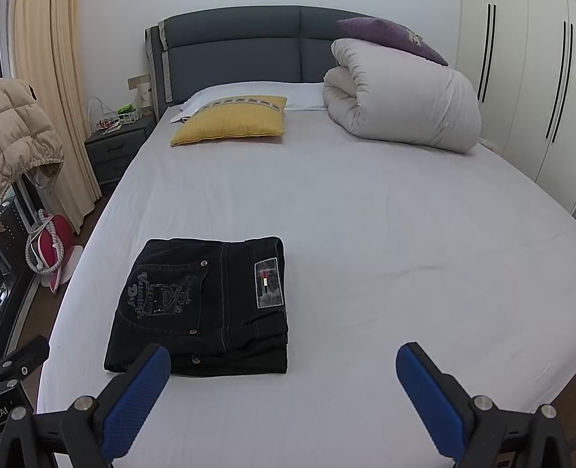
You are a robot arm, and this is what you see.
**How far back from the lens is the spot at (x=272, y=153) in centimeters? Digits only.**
86.9

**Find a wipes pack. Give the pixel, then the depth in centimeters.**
no wipes pack in view

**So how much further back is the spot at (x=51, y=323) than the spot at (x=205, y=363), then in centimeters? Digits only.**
66.6

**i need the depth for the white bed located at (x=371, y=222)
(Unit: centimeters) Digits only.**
56.9

